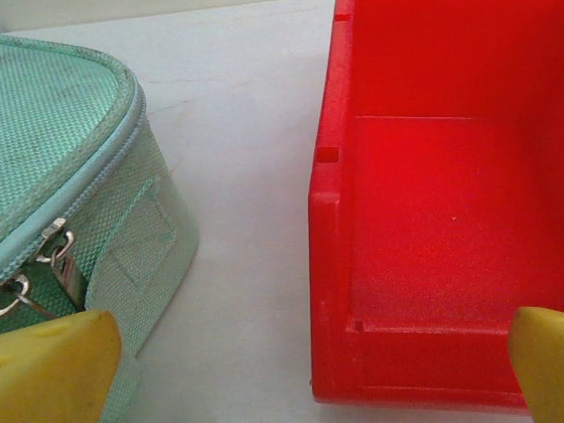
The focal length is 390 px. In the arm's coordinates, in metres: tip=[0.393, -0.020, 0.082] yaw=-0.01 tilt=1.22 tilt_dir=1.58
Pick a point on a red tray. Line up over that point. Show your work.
Red tray: at (325, 244)
Where the gripper would land: (317, 374)
Gap right in the picture ≈ 0.004 m
Gap up in the picture ≈ 0.024 m
Picture right, in the arm's axes = (cos(yaw), sin(yaw)) = (cos(-0.01), sin(-0.01)) = (1.000, -0.010)
Picture up, in the arm's axes = (-sin(yaw), cos(yaw)) = (0.010, 1.000)
Move = gap right × picture right + gap up × picture up = 0.004 × (1.000, -0.010) + 0.024 × (0.010, 1.000) = (0.004, 0.024) m
Goal = tip + move = (0.393, -0.020) + (0.004, 0.024) = (0.397, 0.004) m
Distance to move = √(0.004² + 0.024²) = 0.024 m
Already lined up (within 0.02 m)? 0.024 ≥ 0.02, so no
